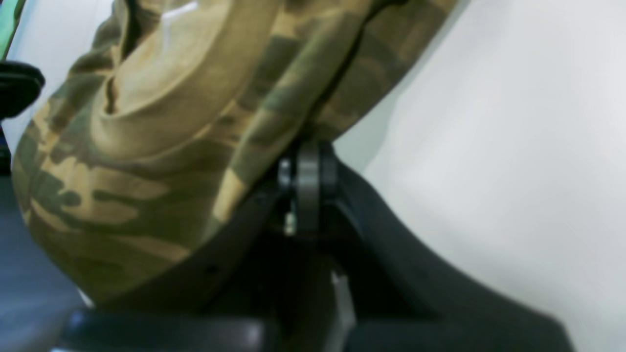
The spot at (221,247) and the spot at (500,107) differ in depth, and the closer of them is the spot at (221,247).
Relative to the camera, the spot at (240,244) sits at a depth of 65 millimetres.
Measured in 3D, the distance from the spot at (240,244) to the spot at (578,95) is 103 millimetres.
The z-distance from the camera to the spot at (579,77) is 76 millimetres.
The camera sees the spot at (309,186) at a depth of 90 millimetres.
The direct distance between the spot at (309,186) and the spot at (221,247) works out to 36 millimetres.
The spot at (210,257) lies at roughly 60 millimetres from the camera.
